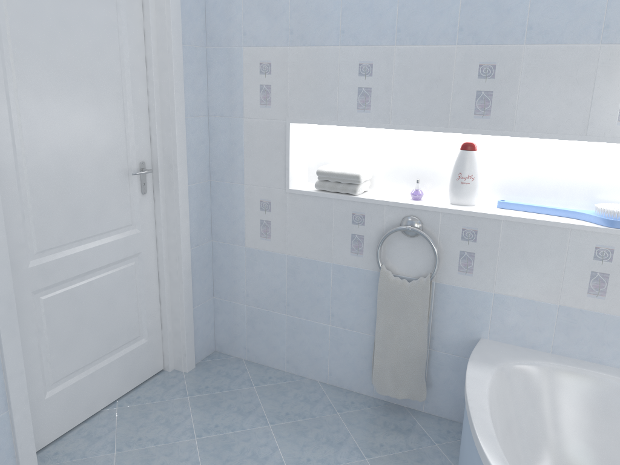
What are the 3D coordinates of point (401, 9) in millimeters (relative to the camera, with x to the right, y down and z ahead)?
(371, -907, 2189)

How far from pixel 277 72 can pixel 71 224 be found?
44.8 inches

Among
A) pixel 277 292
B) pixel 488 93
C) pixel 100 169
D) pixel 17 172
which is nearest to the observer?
pixel 17 172

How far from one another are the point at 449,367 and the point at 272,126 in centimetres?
140

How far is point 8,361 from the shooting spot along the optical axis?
6.28ft

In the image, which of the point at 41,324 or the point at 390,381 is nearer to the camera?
the point at 41,324

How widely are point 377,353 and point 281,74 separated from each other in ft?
4.53

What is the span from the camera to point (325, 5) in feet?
7.64

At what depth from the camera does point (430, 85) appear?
2.21 metres

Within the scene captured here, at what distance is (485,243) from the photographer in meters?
2.26

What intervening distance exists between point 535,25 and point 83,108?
1794mm

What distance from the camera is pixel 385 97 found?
2302 mm

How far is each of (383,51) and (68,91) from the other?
1290 mm

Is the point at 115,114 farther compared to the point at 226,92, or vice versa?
the point at 226,92

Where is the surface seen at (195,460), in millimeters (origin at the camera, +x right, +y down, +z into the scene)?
(-474, 941, 2217)

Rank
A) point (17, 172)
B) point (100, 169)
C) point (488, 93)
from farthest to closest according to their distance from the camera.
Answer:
point (100, 169)
point (488, 93)
point (17, 172)

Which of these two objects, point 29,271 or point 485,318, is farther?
point 485,318

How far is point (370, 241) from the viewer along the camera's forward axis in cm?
250

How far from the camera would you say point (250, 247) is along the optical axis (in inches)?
111

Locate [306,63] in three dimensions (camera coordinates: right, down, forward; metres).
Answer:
(-0.02, -0.77, 2.43)

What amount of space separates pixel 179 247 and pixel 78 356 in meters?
0.68

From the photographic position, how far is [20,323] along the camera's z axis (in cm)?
208

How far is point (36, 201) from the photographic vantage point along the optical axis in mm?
2072
